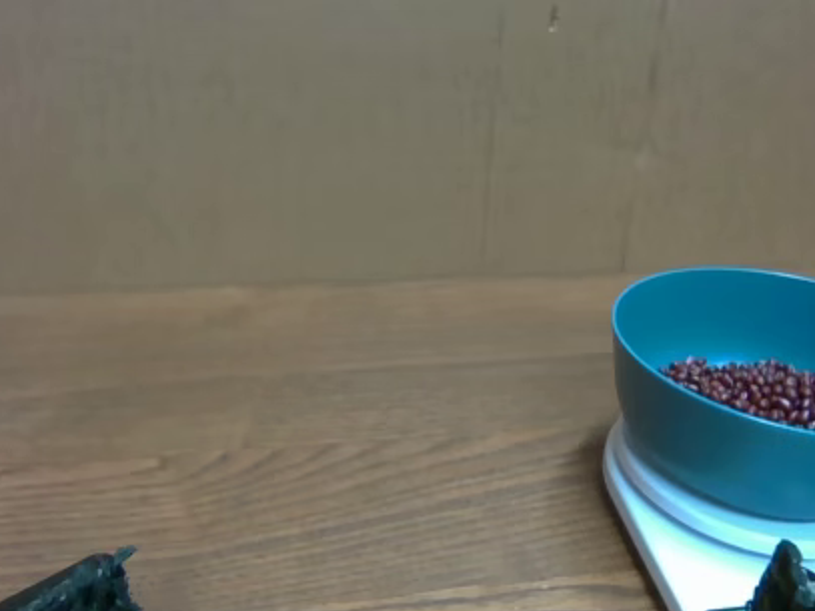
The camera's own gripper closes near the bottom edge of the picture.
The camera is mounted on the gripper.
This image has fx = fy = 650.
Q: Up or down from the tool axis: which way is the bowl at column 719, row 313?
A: Go down.
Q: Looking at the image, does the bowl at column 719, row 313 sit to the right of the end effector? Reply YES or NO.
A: YES
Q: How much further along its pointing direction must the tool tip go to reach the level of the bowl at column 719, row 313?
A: Around 11.6 inches forward.
